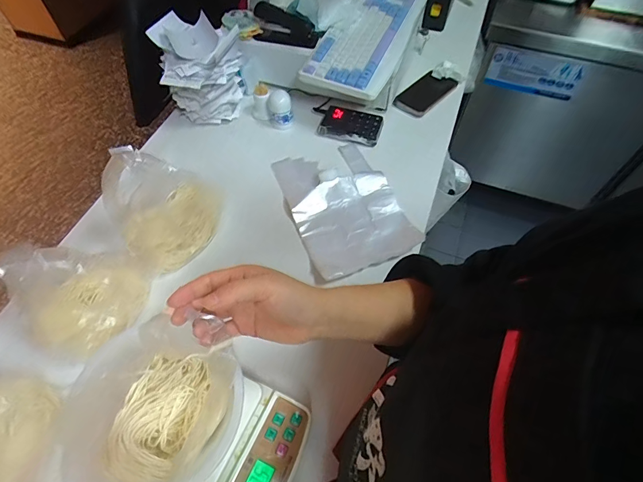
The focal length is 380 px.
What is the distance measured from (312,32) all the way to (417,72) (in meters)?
0.451

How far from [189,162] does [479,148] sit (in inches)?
41.16

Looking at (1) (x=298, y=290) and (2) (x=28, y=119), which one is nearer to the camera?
(1) (x=298, y=290)

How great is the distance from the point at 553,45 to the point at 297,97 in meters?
0.723

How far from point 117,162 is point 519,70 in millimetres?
1104

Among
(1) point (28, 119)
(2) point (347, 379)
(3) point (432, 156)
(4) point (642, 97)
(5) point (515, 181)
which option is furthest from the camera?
(1) point (28, 119)

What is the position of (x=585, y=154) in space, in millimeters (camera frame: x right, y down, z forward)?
(863, -283, 1246)

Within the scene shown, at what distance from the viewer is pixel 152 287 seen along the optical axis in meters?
0.583

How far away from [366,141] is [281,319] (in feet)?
1.620

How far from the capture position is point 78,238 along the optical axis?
0.627m

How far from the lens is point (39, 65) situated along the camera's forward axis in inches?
86.21

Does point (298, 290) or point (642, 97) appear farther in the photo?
point (642, 97)

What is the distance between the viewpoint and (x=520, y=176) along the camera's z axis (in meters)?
1.421

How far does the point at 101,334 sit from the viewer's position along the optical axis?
504mm

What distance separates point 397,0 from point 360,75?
241 millimetres

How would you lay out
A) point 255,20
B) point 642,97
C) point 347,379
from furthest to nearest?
point 642,97 > point 255,20 > point 347,379

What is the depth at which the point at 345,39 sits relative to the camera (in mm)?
718

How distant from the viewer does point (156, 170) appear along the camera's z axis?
1.653 feet

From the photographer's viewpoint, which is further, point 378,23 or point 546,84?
point 546,84

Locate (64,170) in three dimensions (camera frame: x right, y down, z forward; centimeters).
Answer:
(-124.0, -34.0, 183.9)

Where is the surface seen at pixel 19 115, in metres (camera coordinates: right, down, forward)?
(-1.607, -0.667, 2.025)

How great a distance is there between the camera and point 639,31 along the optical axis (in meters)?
0.934

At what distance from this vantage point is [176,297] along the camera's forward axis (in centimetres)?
33.7
